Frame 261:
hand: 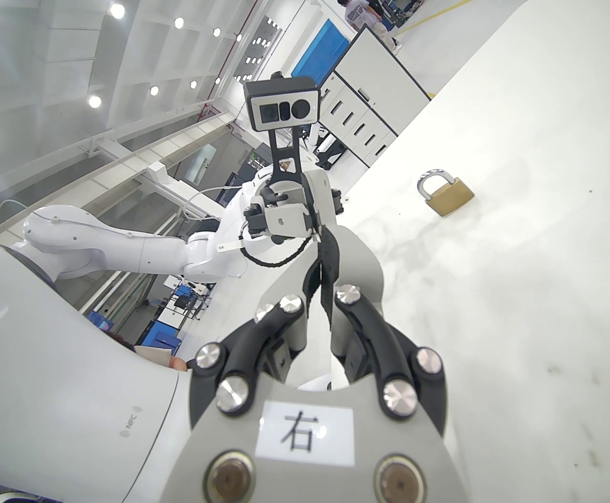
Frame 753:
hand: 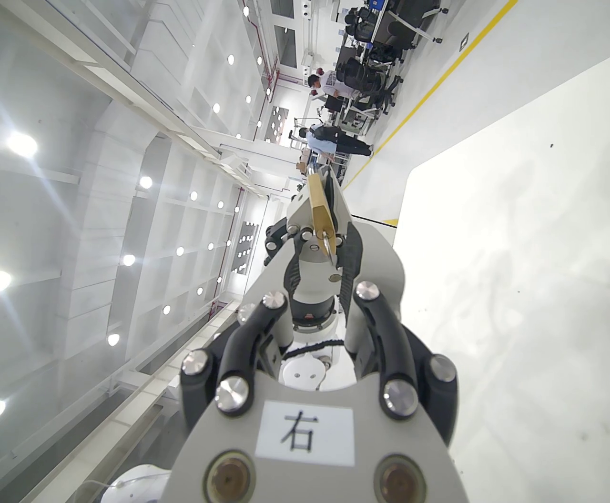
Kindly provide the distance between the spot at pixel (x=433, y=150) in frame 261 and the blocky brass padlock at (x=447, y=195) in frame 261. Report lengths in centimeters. 15.9 cm
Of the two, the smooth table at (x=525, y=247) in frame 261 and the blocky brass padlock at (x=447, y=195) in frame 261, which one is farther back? The blocky brass padlock
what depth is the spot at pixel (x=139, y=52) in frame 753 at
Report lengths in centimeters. 363.0 cm
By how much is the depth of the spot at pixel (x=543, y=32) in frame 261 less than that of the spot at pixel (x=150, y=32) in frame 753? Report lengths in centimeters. 338.4 cm
